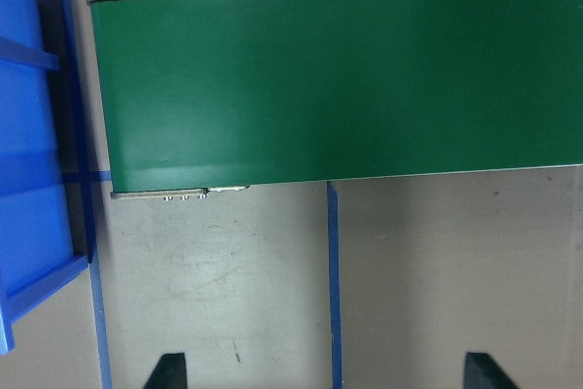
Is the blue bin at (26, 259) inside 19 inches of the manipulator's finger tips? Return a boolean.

true

